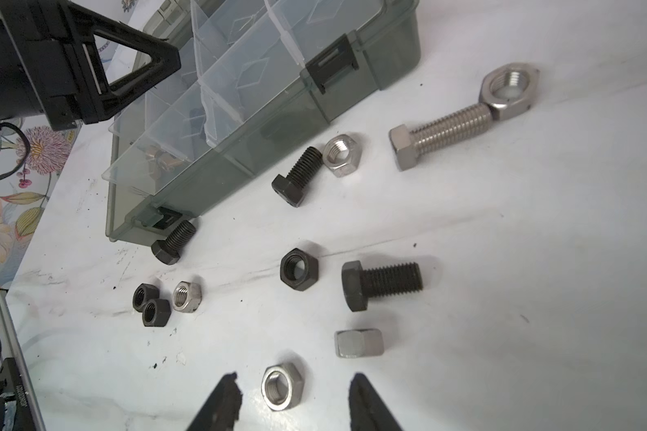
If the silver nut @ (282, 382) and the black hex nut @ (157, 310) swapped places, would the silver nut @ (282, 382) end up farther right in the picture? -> no
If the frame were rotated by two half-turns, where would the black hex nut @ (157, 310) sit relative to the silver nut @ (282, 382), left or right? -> left
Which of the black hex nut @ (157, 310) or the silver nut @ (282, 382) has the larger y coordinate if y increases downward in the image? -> the silver nut
